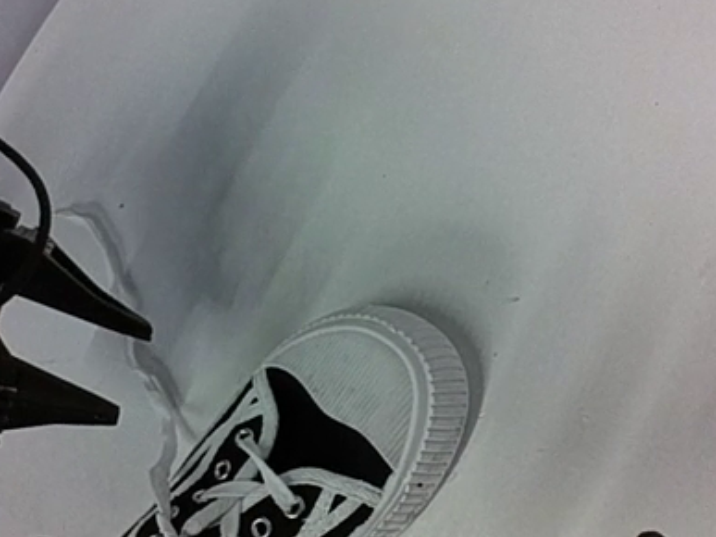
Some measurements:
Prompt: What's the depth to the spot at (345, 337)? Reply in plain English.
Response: The z-distance from the camera to the spot at (345, 337) is 24.7 cm.

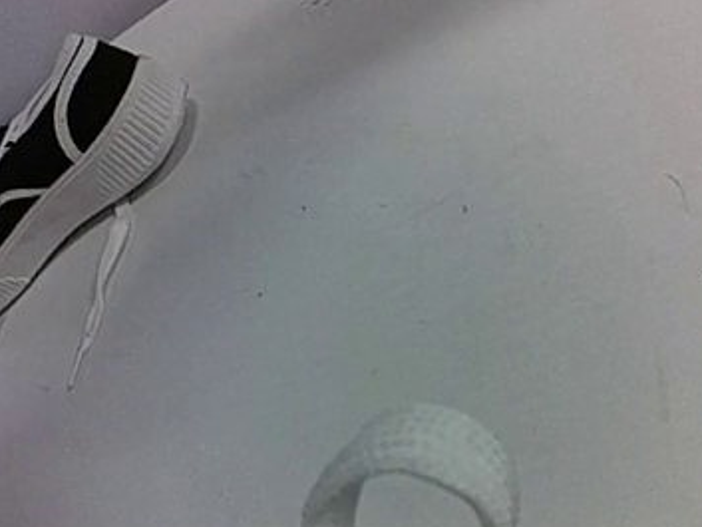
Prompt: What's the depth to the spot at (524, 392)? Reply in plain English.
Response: The z-distance from the camera to the spot at (524, 392) is 18.6 cm.

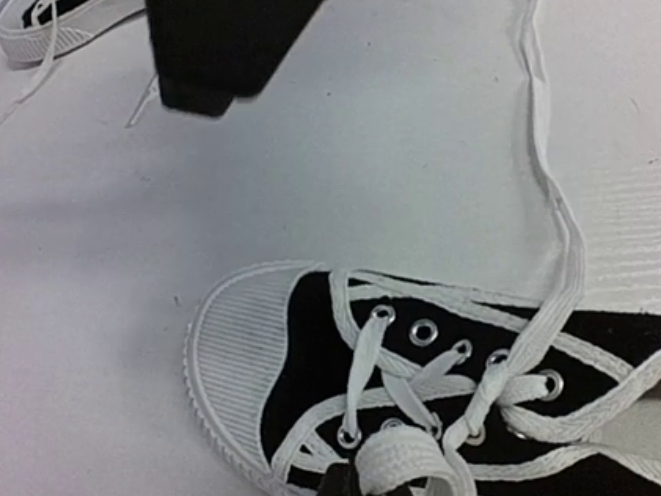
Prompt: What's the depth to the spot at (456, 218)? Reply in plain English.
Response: The z-distance from the camera to the spot at (456, 218) is 23.3 cm.

